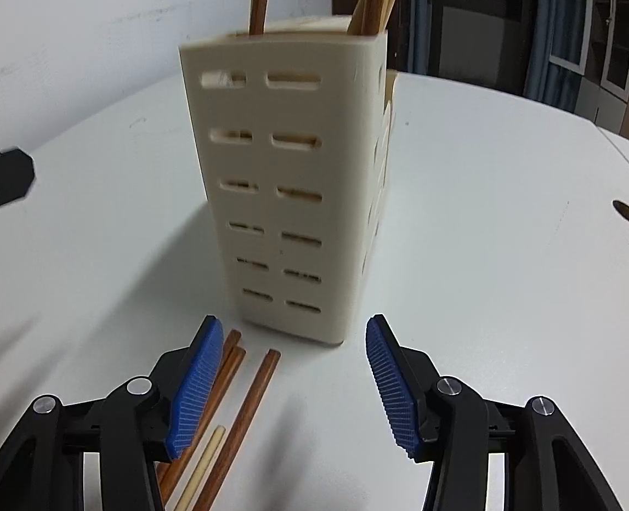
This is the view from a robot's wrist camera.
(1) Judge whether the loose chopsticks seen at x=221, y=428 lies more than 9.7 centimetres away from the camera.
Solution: yes
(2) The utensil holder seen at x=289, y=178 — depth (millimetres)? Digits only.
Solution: 123
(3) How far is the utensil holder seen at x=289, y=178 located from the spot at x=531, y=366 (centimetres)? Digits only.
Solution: 19.2
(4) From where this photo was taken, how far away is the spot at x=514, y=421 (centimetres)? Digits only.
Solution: 7.2
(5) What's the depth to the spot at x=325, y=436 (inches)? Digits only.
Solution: 6.2
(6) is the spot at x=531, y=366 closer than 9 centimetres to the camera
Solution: no
